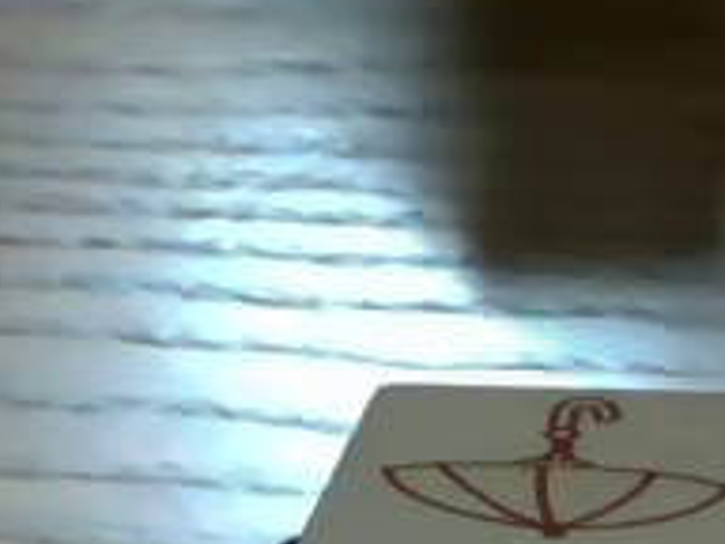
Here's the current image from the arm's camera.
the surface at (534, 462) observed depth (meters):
0.088
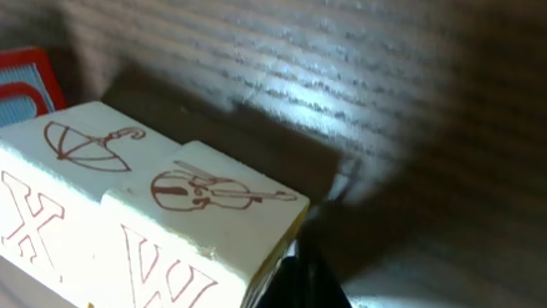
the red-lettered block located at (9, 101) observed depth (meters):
0.099
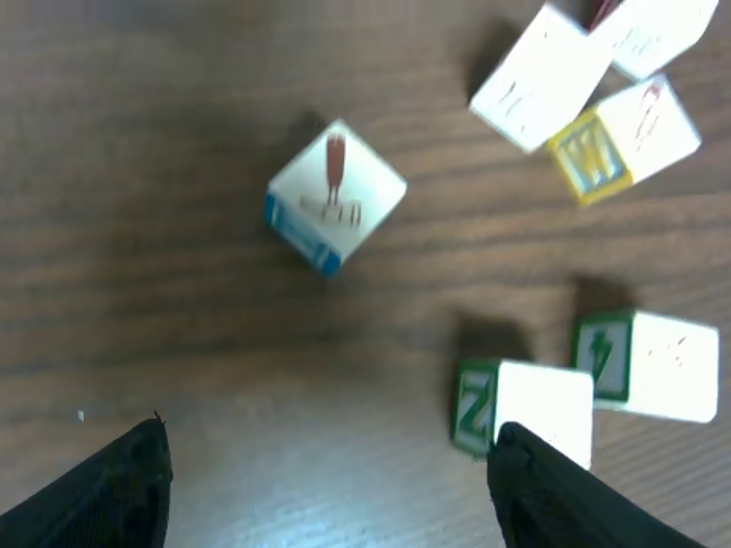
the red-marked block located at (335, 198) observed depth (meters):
0.145
